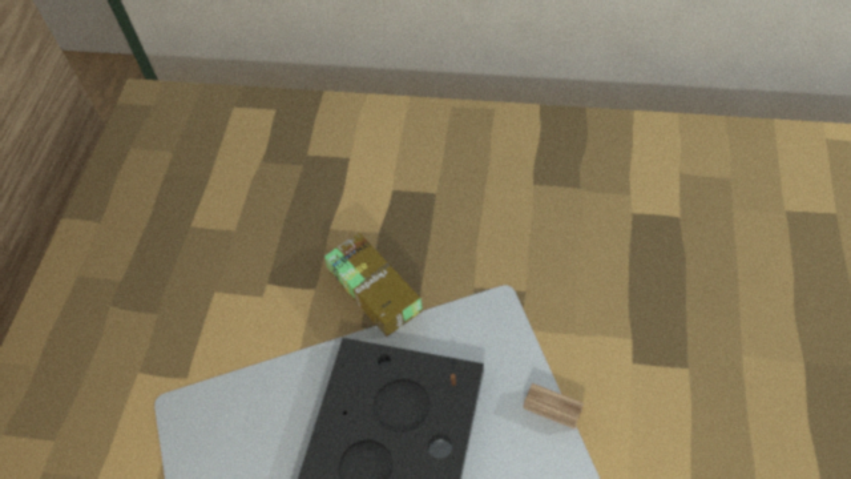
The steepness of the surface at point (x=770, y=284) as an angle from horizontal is 0°.
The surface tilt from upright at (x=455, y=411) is 90°.
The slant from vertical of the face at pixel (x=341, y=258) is 90°.
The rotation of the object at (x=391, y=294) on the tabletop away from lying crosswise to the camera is 52°.
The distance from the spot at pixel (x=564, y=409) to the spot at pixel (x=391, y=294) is 0.204 m.
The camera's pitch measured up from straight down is 34°.
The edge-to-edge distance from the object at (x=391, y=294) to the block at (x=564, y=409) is 0.138 m.
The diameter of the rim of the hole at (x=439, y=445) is 0.023 m.
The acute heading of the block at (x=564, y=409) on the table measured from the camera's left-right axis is 25°.
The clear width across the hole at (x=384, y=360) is 0.014 m.
